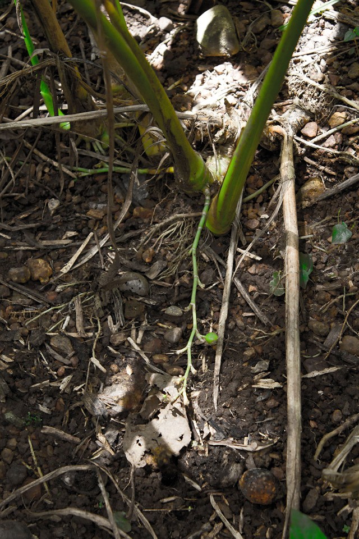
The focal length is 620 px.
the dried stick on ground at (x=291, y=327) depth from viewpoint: 0.521 m
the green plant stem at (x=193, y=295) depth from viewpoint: 0.554 m
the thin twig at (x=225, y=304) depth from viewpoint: 0.552 m
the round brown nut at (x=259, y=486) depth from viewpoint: 0.479 m
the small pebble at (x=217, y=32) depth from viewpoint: 0.639 m
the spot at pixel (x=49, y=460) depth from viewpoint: 0.515 m
